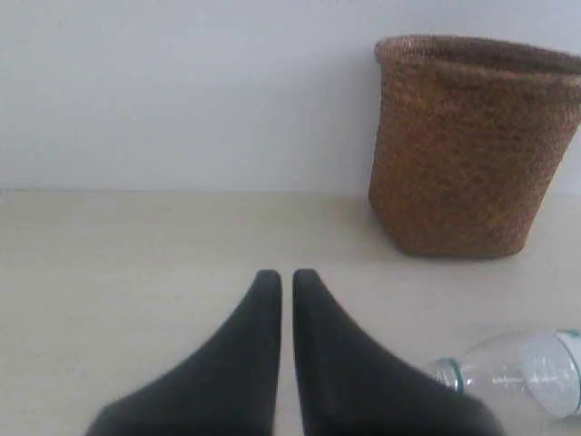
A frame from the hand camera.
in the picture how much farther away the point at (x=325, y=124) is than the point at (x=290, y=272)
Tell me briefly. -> About 5.8in.
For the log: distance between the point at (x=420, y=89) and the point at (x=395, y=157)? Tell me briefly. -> Just about 3.8in.
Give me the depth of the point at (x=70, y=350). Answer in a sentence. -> It's 15.3in away.
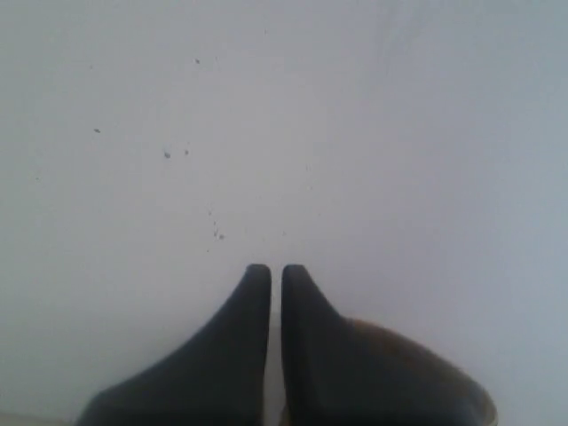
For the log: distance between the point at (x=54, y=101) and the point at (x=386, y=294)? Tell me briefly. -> Just about 21.6in.
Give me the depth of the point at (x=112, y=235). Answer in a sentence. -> It's 24.0in away.
